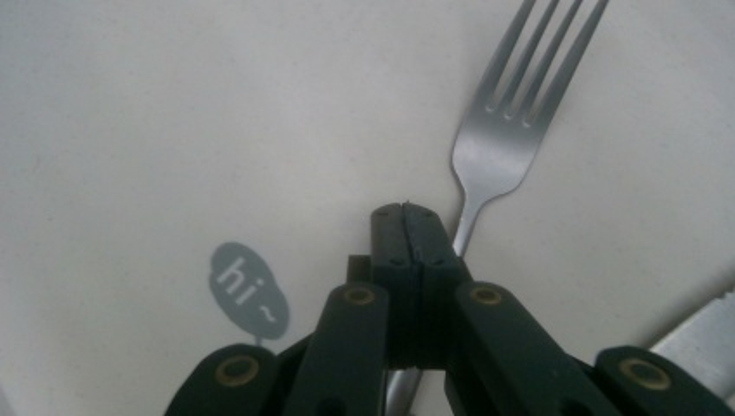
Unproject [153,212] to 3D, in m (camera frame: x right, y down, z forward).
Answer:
(-0.066, 0.001, 0.116)

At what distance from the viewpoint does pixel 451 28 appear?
11.8cm

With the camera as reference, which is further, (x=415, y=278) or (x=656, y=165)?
(x=656, y=165)

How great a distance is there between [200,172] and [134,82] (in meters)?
0.04

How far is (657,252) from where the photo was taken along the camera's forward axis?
0.11 meters

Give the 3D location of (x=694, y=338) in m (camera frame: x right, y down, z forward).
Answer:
(0.092, 0.036, 0.104)

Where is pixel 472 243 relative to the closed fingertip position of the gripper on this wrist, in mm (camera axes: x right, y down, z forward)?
(23, 2, -1)

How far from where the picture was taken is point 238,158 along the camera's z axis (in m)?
0.12

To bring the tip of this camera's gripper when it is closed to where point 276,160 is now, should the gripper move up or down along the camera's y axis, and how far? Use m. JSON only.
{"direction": "up", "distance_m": 0.023}

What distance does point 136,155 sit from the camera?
4.66 inches

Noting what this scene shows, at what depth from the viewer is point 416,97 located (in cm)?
11.7

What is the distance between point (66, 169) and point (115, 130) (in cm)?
1.9

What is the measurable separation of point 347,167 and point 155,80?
2.71 inches

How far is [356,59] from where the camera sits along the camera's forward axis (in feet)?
0.39

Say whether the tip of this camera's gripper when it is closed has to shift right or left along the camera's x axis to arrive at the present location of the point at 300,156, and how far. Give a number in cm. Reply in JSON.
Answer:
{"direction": "left", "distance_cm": 2.9}

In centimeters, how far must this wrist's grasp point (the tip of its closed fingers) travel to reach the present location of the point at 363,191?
1.7

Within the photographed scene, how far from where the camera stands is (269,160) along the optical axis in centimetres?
11.7

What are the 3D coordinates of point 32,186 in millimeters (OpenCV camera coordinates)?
(-106, -7, 119)

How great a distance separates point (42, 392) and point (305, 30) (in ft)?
0.45

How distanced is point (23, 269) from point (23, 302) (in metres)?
0.01

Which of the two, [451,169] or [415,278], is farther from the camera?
[451,169]

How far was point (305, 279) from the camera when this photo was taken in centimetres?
11.2

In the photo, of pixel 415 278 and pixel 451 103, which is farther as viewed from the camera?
pixel 451 103

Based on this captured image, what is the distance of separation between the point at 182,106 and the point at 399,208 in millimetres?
76

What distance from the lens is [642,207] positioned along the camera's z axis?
0.363 feet
